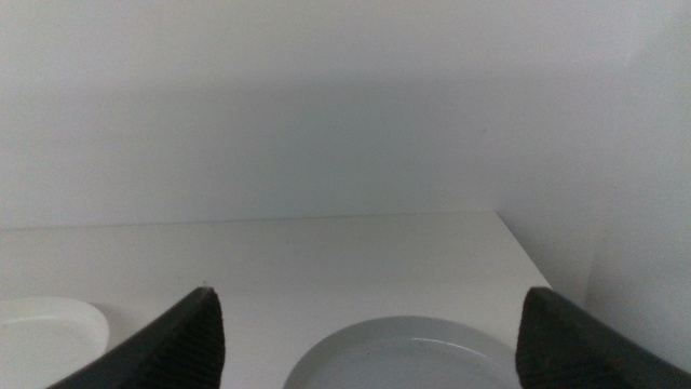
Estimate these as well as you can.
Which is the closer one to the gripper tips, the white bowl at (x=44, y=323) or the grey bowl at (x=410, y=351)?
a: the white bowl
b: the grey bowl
b
